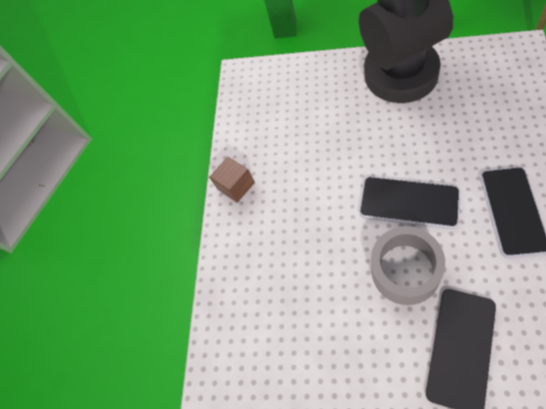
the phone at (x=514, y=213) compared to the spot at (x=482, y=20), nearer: phone at (x=514, y=213)
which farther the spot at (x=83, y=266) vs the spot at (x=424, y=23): spot at (x=83, y=266)
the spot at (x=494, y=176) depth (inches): 26.3
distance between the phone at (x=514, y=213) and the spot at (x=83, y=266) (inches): 58.3
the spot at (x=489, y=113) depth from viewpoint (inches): 28.6
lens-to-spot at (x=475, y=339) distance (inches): 22.8
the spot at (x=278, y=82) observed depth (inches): 33.3
